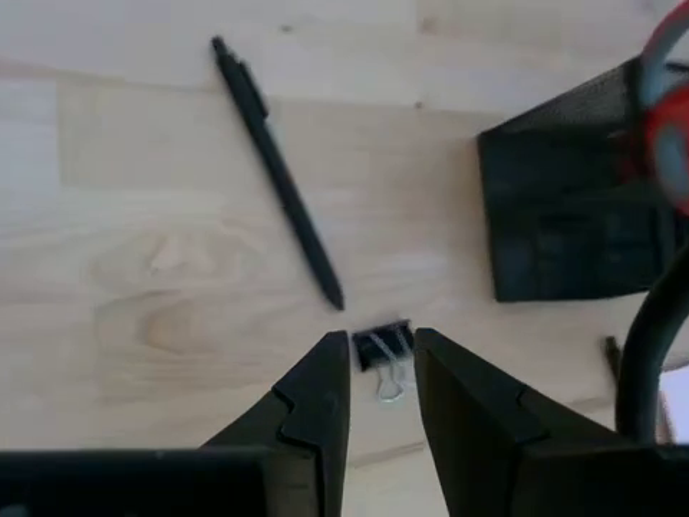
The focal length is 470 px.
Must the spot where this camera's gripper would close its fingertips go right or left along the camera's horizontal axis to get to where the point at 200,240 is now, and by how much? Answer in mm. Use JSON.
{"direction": "left", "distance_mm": 76}

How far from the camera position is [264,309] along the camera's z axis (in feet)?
0.745

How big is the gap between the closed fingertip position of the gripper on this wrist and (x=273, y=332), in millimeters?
127

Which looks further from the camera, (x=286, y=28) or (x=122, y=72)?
(x=286, y=28)

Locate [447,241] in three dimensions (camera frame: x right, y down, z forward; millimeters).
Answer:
(60, -10, 272)

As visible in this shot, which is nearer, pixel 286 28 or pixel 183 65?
pixel 183 65

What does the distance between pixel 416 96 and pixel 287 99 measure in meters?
0.079

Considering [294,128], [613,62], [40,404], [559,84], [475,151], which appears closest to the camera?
[40,404]

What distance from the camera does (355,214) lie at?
0.250 metres

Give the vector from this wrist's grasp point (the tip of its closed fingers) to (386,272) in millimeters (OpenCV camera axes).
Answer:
(15, -13, 146)

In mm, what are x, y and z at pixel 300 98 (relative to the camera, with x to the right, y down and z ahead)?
(-23, -84, 244)

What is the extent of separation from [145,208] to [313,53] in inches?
4.74

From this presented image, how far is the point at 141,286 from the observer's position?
206 mm

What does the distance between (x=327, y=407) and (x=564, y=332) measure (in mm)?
278

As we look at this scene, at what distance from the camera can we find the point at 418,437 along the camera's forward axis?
10.02 inches

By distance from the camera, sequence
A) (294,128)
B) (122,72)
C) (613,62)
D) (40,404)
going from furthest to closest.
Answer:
(613,62)
(294,128)
(122,72)
(40,404)

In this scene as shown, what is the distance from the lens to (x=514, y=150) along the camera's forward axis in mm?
264

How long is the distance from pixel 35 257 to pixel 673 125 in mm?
248

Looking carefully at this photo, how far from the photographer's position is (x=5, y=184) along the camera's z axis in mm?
189

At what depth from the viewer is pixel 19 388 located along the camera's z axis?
0.605 ft

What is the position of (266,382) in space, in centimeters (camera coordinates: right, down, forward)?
(-3.8, 6.0, 22.4)

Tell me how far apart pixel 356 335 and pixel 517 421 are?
0.586 feet

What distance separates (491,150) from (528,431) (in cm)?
24.1

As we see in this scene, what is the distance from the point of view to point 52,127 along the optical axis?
197mm

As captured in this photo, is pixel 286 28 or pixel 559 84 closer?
pixel 286 28

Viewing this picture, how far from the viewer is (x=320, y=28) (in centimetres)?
25.1

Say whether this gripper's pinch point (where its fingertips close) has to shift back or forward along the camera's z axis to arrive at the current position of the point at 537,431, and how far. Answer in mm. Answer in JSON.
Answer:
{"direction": "back", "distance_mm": 49}
